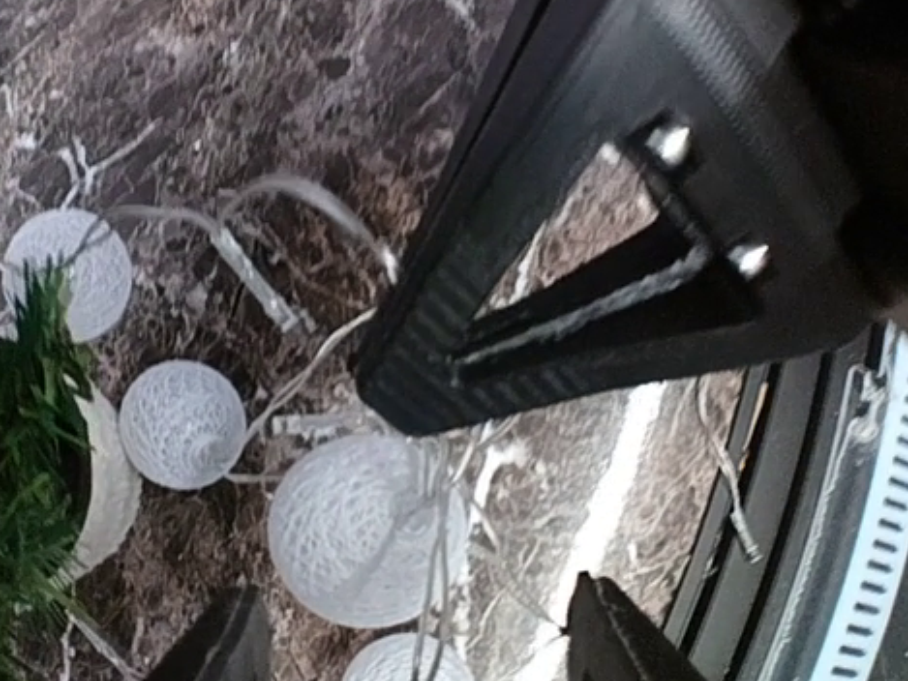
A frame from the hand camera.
**Question:** Tell me whether the white ball at (353,517) sits left of the fingers.
**Answer:** Yes.

**Question:** Along the approach vector, what's the offset from the TCP to the white ball at (353,517)? Reply in plain English.
**Answer:** I'd say 50mm.

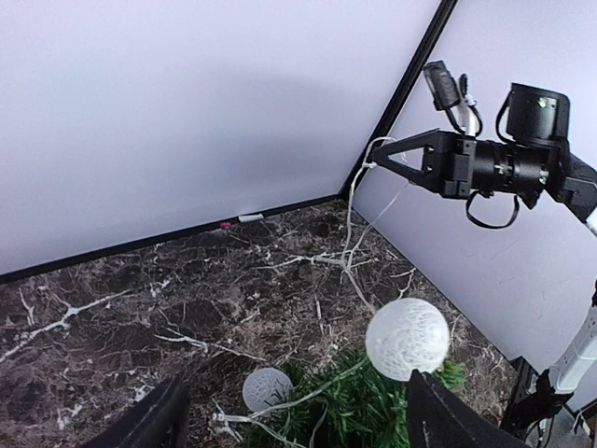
**Question:** Tell me whether the fluffy white ornament at (407,338) sits left of the fingers.
**Answer:** No.

**Question:** Along the approach vector, what's the offset from the TCP to the fluffy white ornament at (407,338)? Reply in plain English.
**Answer:** I'd say 62mm.

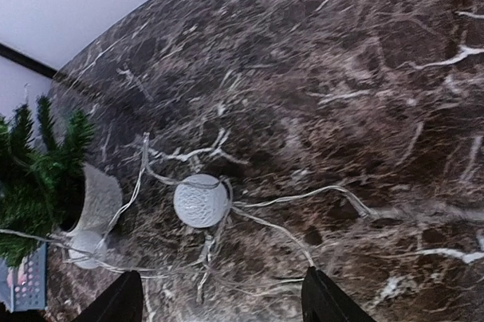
**Question:** Tell me whether the foliage at (40,182) sits left of the fingers.
**Answer:** Yes.

**Question:** Along the approach vector, what's the offset from the TCP to the white ball at (201,207)? Reply in plain English.
**Answer:** I'd say 129mm.

